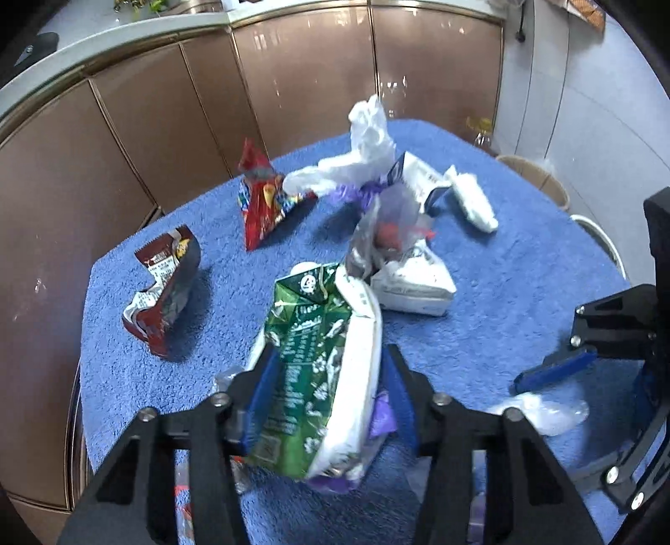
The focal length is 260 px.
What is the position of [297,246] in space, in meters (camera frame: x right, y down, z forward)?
(-0.029, -0.031, 0.219)

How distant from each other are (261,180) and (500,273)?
210mm

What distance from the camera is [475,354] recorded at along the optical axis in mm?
148

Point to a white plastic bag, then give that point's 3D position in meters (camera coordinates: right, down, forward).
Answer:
(364, 155), at (0.024, -0.094, 0.173)

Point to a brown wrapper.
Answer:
(163,285)

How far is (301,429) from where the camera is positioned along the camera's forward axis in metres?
0.09

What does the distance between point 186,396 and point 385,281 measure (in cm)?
16.2

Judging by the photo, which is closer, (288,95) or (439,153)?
(439,153)

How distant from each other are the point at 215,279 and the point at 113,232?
0.891 feet

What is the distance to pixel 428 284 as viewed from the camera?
0.472 feet

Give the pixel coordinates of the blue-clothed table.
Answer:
(503, 294)

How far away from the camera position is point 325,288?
138 millimetres

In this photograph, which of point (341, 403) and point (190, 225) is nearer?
point (341, 403)

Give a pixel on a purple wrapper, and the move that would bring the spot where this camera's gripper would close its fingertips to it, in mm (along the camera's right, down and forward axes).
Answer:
(383,419), offset (24, 28, -26)

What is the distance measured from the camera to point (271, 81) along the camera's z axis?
0.65m

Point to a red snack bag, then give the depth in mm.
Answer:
[264, 197], 196 mm

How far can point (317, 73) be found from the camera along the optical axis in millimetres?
628

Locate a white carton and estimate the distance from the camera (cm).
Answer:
(413, 285), 14.7 cm

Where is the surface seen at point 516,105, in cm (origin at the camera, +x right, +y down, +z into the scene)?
(59.5, -57.0, 51.4)

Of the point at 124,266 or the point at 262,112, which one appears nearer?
the point at 124,266

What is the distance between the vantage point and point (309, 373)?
4.38 inches

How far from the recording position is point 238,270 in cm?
21.2

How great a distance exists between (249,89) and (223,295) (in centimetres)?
84.7
